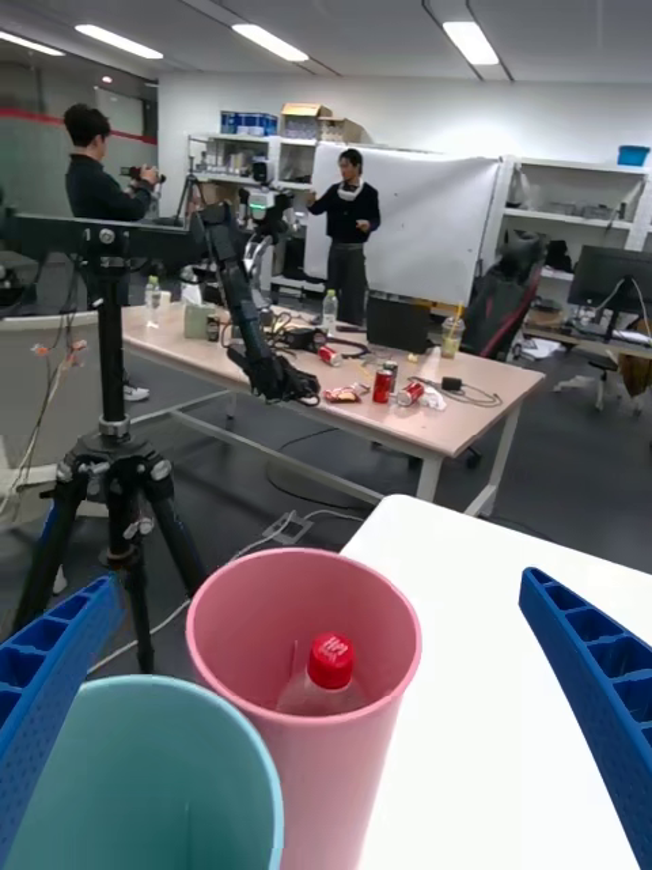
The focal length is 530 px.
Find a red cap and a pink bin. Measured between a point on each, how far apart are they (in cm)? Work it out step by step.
Red cap: at (329, 659), depth ≈ 35.6 cm
Pink bin: at (245, 632), depth ≈ 44.3 cm
Gap in the image plane ≈ 7.0 cm
Depth gap = 44.3 - 35.6 = 8.7 cm
Distance = √(gap in the image plane² + depth gap²) = √(7.0² + 8.7²) = 11.2 cm
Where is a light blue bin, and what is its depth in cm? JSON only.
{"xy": [122, 771], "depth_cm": 32.3}
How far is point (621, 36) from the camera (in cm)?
429.1
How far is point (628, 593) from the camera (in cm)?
78.0
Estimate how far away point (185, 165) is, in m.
7.600
